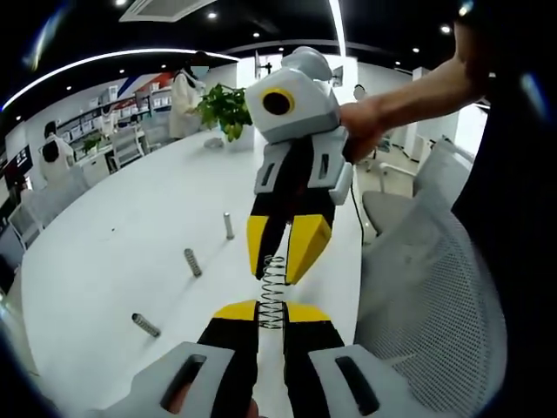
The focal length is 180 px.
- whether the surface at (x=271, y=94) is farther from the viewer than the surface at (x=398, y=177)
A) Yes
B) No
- B) No
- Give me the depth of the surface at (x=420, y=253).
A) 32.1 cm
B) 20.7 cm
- B) 20.7 cm
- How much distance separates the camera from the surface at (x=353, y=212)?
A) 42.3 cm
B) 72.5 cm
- A) 42.3 cm
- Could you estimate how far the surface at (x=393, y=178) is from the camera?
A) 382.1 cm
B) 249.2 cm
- B) 249.2 cm
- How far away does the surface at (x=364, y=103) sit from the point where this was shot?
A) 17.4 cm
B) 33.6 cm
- A) 17.4 cm
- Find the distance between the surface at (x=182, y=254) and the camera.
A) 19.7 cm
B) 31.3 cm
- B) 31.3 cm
